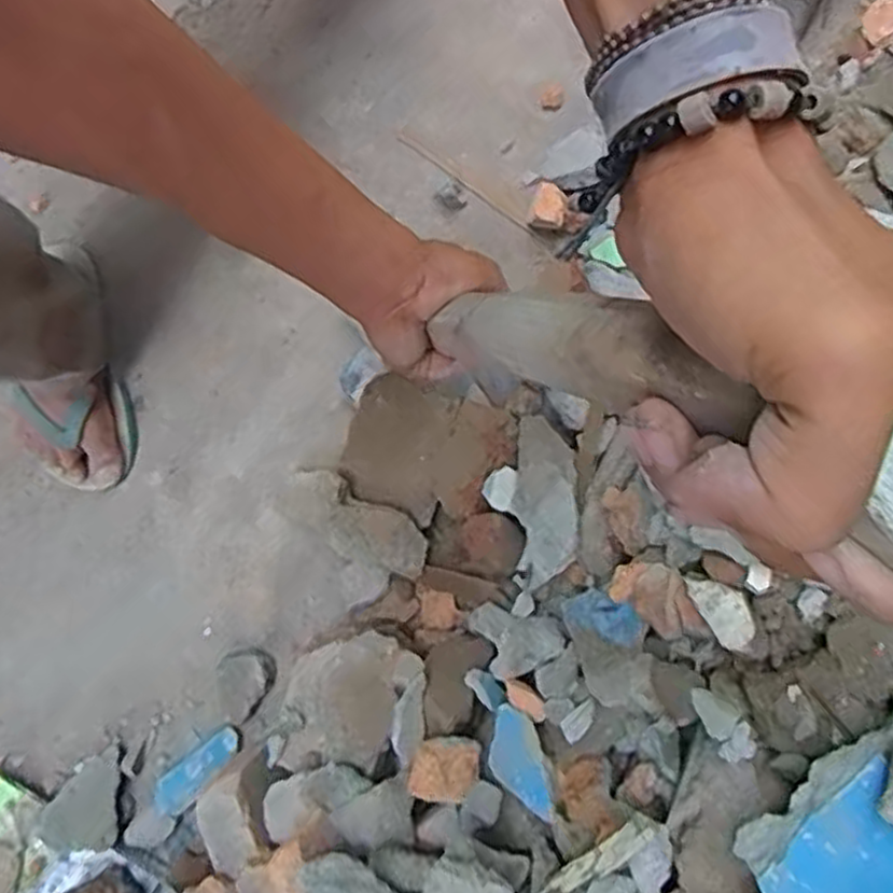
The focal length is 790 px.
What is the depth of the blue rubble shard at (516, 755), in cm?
64.5
